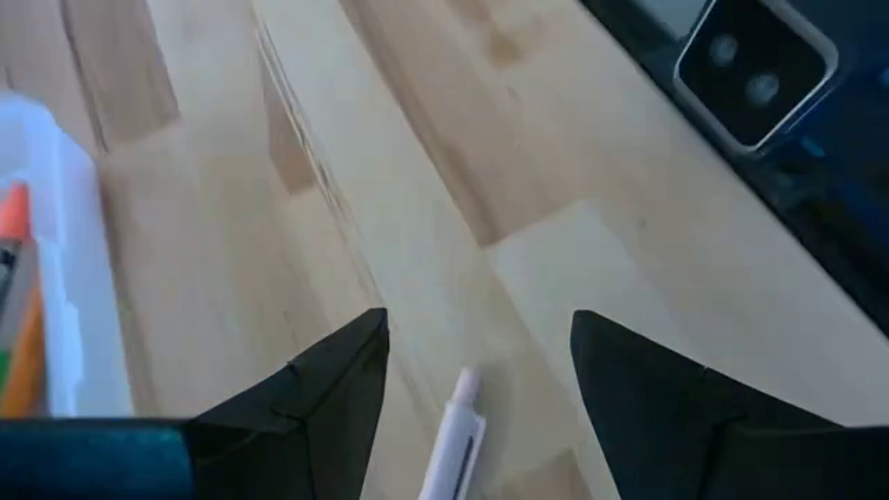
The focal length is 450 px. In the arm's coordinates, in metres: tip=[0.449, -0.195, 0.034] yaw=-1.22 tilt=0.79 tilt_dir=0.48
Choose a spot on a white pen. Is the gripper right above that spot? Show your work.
White pen: pixel (461, 429)
Spot straight below the gripper: (494, 357)
Error right in the picture ≈ -0.011 m
Error up in the picture ≈ -0.021 m
Picture right, in the arm's axes = (cos(yaw), sin(yaw)) = (cos(-1.22), sin(-1.22)) = (0.344, -0.939)
Picture up, in the arm's axes = (-sin(yaw), cos(yaw)) = (0.939, 0.344)
Move = error right × picture right + error up × picture up = -0.011 × (0.344, -0.939) + (-0.021) × (0.939, 0.344) = (-0.024, 0.003) m
Goal = tip + move = (0.449, -0.195) + (-0.024, 0.003) = (0.425, -0.192) m
Length of the move = √((-0.024)² + 0.003²) = 0.024 m
Lined up (within 0.02 m)? 0.024 ≥ 0.02, so no
